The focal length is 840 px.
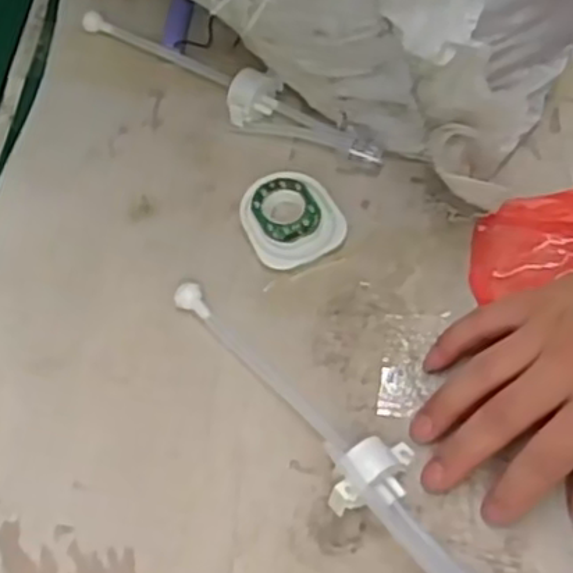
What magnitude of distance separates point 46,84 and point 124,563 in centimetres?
28.7

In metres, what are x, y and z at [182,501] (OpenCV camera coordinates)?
(-0.046, 0.095, 0.384)

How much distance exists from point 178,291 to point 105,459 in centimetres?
8.6

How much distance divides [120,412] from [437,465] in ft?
0.49

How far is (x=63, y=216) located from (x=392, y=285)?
184mm

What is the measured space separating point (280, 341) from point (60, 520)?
128 millimetres

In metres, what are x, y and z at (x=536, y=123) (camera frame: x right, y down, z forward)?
(0.138, -0.091, 0.461)

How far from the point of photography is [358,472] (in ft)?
1.16

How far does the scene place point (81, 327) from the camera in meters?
0.43

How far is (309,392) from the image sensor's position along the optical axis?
40.3 cm

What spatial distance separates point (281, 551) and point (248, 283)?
0.13 metres

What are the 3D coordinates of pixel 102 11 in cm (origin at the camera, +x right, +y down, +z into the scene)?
(-11.6, -17.3, 52.0)

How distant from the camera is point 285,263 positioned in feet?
1.42

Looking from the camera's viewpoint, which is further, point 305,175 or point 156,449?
point 305,175

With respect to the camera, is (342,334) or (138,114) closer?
(342,334)

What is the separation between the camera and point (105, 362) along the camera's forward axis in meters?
0.42

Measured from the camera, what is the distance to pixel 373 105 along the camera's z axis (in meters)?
0.43

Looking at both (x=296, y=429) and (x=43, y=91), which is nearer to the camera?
(x=296, y=429)

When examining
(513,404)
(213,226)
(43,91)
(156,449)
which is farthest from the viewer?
(43,91)

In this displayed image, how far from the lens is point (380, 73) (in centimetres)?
41.2

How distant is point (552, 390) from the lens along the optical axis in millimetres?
355

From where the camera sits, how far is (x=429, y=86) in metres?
0.40

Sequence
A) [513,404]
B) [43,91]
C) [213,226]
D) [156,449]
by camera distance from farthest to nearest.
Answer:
[43,91], [213,226], [156,449], [513,404]
